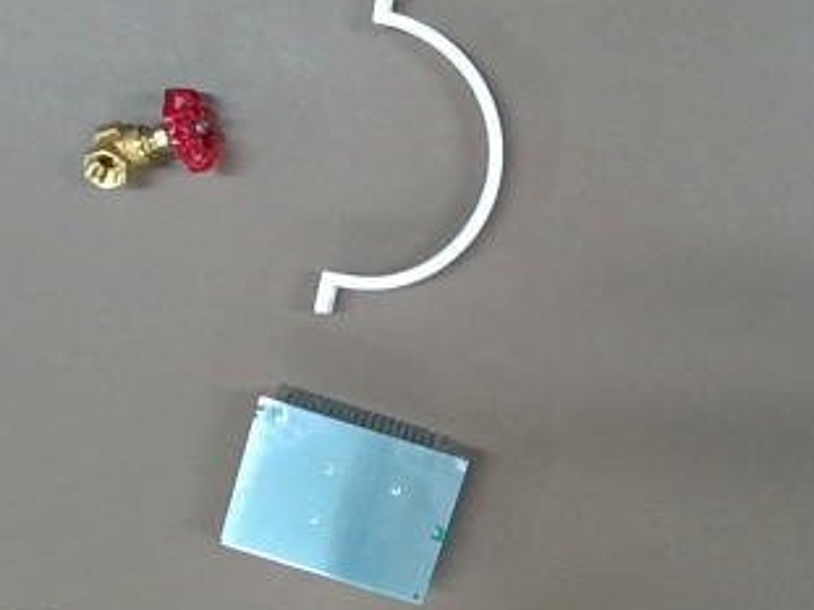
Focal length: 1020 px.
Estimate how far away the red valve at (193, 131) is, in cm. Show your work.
Physical size ≈ 4.9 cm
Opposite edges: (177, 87), (207, 168)
Apparent size = √((207 - 177)² + (168 - 87)²) = 86 px
Depth = focal length · physical size / apparent size = 1020 · 4.9 / 86 = 58.1 cm
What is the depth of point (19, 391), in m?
0.65
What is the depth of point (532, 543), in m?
0.65
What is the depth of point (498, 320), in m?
0.62
